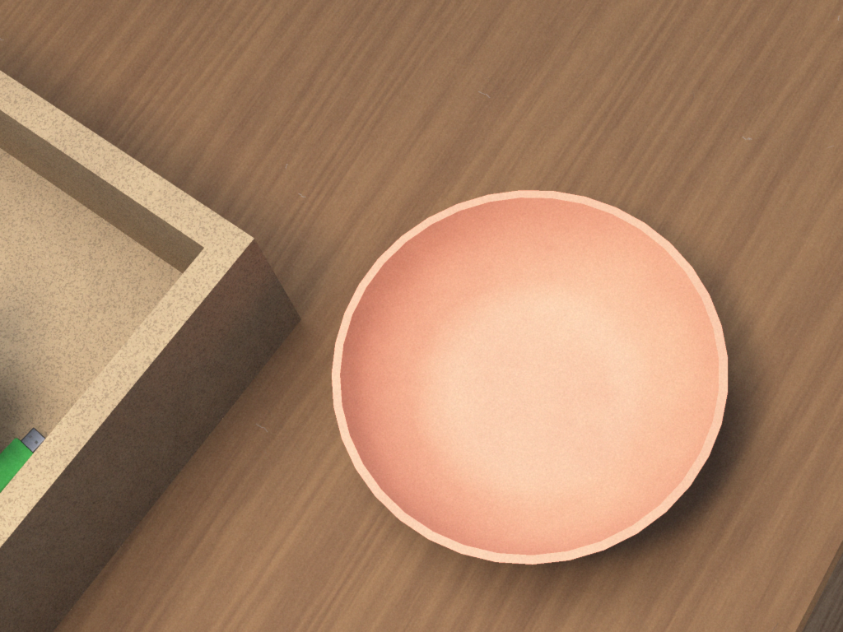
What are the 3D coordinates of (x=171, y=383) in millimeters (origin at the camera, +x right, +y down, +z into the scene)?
(-86, 23, 439)

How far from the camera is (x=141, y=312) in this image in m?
0.507

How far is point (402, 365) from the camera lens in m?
0.475

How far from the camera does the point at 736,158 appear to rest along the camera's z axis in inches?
19.78

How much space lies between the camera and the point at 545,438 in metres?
0.466

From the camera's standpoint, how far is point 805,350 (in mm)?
470

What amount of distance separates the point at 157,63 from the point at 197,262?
6.24 inches

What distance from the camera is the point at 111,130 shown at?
0.544 meters

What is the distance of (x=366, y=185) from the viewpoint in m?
0.519

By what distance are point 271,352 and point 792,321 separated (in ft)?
0.648

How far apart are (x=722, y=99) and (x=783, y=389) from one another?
0.407 ft

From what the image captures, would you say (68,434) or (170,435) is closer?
(68,434)

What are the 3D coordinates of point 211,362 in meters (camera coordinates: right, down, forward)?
(-0.075, 0.017, 0.456)

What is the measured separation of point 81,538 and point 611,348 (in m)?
0.203

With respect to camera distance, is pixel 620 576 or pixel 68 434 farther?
pixel 620 576

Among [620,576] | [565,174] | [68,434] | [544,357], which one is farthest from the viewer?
[565,174]

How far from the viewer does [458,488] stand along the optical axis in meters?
0.458
